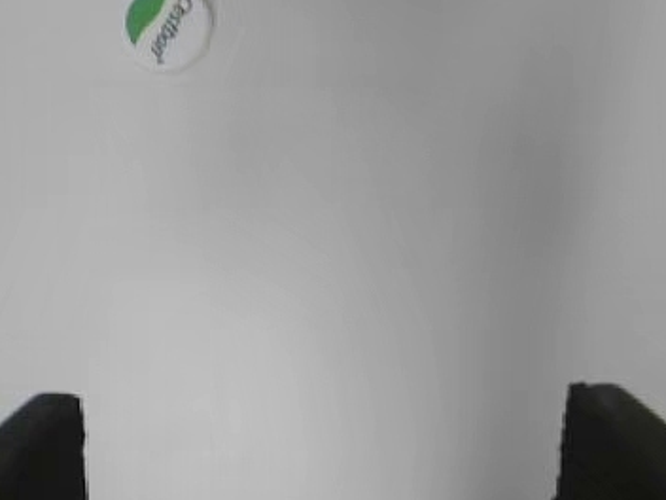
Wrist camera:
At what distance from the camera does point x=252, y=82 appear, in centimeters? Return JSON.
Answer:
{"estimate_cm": 31.4}
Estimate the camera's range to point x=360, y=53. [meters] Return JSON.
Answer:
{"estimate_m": 0.315}
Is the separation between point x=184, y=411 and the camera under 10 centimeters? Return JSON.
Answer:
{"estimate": false}
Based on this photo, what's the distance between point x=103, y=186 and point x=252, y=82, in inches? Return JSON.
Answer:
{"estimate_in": 2.4}
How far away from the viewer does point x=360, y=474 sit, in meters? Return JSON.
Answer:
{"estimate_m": 0.330}
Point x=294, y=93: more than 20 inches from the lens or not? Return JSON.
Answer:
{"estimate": false}
